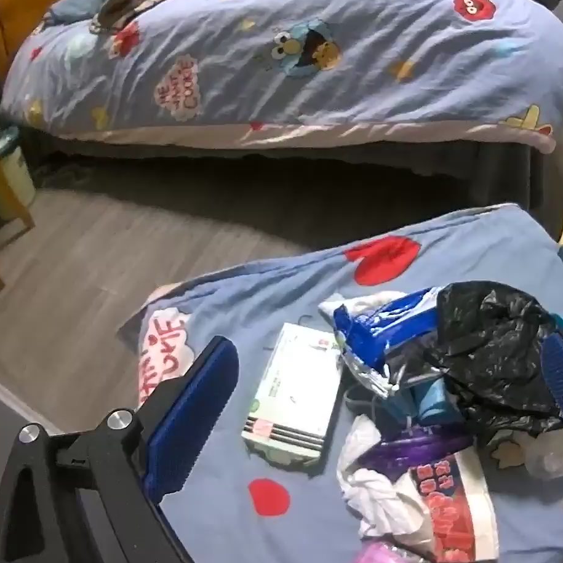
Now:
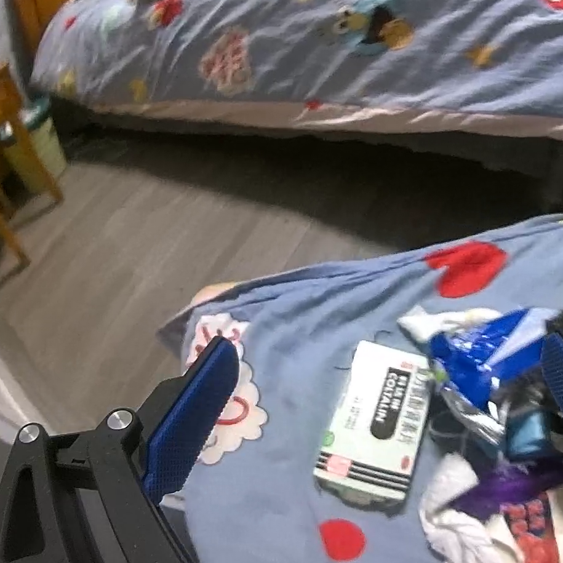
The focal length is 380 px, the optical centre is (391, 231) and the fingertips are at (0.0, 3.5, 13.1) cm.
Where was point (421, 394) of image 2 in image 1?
[335, 366]
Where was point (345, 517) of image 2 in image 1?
[271, 477]
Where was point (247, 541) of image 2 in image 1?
[188, 505]
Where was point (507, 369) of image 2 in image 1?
[397, 335]
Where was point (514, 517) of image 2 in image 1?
[421, 476]
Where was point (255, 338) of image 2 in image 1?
[196, 325]
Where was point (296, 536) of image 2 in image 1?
[230, 498]
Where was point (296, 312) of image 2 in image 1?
[231, 303]
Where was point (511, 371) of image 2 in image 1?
[404, 338]
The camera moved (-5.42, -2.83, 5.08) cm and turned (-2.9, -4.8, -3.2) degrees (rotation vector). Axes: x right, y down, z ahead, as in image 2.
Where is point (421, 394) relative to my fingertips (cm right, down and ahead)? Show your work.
In image 1: (335, 366)
Lens distortion: too large to triangulate
Depth by eye ≈ 29.0 cm
Right of the camera ≈ 2.4 cm
Down from the camera ≈ 13.3 cm
From the fingertips = (right, down, depth) - fingertips = (2.4, 13.3, 29.0) - (0.0, 3.5, 13.1) = (2.4, 9.8, 15.9) cm
Would closing now pinch that exact spot? no
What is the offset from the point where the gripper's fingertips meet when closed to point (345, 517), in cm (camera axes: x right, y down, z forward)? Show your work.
In image 1: (271, 477)
Lens distortion: too large to triangulate
Depth by eye ≈ 22.6 cm
Right of the camera ≈ -3.5 cm
Down from the camera ≈ 21.6 cm
From the fingertips = (right, down, depth) - fingertips = (-3.5, 21.6, 22.6) - (0.0, 3.5, 13.1) = (-3.5, 18.1, 9.5) cm
Would closing now pinch that exact spot? no
